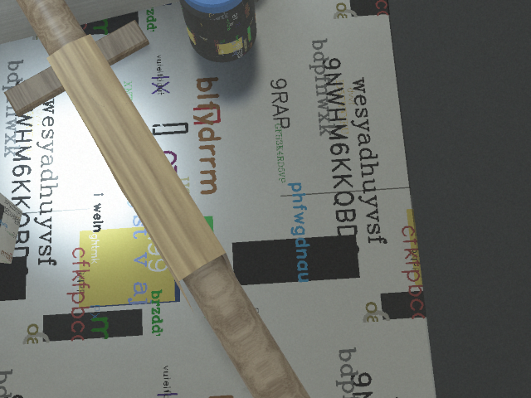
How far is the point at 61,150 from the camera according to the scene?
80.7cm

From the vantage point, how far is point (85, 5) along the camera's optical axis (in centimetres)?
81.7

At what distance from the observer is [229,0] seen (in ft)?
2.369

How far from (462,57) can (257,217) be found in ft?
3.148

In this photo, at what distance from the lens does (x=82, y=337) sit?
0.750 meters

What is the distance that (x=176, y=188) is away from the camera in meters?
0.464

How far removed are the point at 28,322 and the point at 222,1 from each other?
0.363m

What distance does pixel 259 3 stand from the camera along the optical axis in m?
0.850

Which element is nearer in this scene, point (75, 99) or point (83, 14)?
point (75, 99)

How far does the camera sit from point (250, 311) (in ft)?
1.468

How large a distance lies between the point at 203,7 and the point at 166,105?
132 mm

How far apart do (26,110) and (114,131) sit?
0.379 m

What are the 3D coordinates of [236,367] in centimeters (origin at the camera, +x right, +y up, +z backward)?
(-1.6, -9.7, -44.3)

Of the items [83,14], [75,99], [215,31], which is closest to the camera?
[75,99]

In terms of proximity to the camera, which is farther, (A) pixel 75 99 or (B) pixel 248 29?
(B) pixel 248 29

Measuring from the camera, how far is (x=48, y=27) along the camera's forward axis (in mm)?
501

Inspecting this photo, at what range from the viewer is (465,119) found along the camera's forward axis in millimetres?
1547

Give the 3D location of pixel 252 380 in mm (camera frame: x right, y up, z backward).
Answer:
(-7, -102, -434)

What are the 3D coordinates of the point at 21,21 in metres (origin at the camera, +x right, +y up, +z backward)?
(-0.259, 0.188, -0.816)

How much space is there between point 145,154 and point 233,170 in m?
0.327

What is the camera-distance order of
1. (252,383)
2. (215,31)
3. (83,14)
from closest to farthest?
(252,383), (215,31), (83,14)

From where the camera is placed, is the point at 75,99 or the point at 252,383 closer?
the point at 252,383

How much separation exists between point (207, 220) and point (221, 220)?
0.014 m
